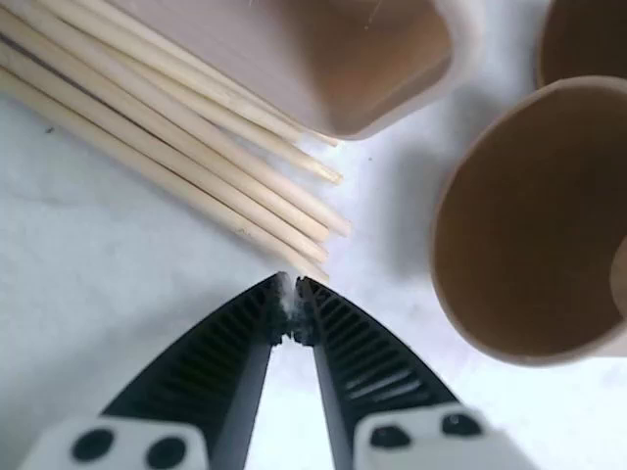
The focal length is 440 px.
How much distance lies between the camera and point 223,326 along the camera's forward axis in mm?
113

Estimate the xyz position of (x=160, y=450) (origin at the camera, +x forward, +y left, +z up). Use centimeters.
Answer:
(7.5, 2.8, -3.6)

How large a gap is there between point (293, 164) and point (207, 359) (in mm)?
80

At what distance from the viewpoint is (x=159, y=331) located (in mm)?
149

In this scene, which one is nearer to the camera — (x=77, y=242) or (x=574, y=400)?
(x=77, y=242)

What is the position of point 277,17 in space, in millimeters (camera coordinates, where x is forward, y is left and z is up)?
(141, 16, 70)

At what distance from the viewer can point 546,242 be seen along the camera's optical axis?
17.5cm

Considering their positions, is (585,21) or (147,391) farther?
(585,21)

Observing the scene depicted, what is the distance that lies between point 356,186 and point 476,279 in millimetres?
57

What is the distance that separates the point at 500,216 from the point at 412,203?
3.3 centimetres

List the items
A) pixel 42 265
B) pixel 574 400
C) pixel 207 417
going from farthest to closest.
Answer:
pixel 574 400, pixel 42 265, pixel 207 417

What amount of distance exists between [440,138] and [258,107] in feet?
0.24

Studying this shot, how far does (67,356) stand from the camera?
0.467ft

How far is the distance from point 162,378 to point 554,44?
18.7cm

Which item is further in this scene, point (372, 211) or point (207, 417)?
point (372, 211)

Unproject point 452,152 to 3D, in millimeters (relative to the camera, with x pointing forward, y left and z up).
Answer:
(178, -50, 33)

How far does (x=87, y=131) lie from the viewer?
0.14m

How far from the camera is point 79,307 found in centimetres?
14.3

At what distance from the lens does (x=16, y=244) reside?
13.8 cm

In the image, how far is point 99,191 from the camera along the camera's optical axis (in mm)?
144

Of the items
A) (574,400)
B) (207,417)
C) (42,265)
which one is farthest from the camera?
(574,400)

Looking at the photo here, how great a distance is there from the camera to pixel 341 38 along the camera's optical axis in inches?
5.77

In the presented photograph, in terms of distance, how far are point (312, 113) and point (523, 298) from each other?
0.10 m
